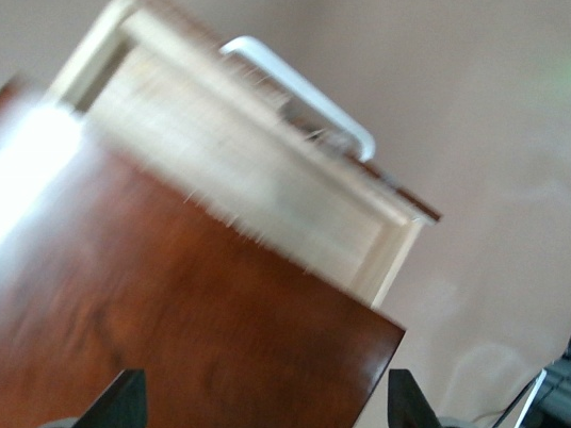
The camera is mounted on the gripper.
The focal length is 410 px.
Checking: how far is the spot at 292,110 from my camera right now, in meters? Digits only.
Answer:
0.336
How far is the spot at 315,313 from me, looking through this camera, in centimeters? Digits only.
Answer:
32.5
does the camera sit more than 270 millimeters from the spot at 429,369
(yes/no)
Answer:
Yes.
